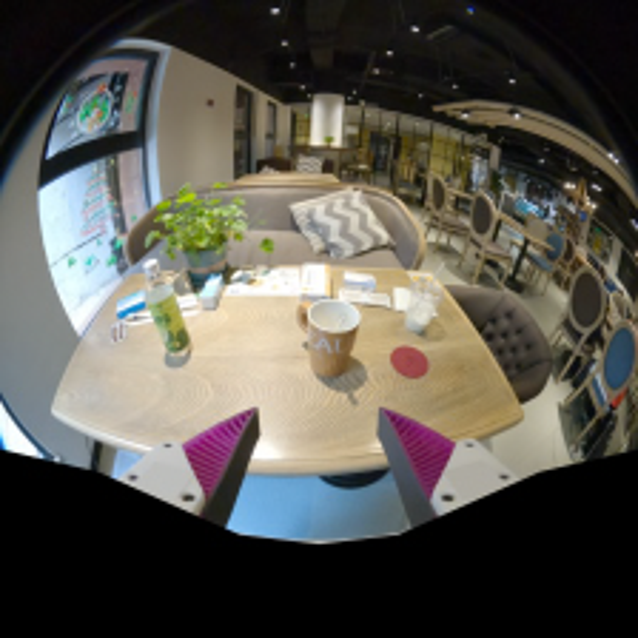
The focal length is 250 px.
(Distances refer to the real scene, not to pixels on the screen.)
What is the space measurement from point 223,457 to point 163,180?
7.151 ft

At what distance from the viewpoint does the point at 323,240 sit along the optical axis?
1.387m

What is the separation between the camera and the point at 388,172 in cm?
529.6

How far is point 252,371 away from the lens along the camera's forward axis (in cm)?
46.8

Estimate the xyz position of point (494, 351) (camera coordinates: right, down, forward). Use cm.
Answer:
(75.6, 14.9, 88.2)

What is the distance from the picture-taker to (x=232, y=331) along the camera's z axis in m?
0.551

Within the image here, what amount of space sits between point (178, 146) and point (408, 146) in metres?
5.502

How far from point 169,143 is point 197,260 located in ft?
5.661

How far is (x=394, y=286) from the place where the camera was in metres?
0.752

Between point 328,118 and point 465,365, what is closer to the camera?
point 465,365

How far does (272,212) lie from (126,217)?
112.0 centimetres

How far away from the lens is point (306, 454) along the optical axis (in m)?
0.350

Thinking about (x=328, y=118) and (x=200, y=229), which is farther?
(x=328, y=118)

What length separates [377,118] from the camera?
4415 mm

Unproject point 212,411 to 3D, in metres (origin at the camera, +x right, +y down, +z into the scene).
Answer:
(-0.192, 0.167, 0.390)

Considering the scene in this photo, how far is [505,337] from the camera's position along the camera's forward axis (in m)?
0.836

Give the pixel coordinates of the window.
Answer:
(81, 215)
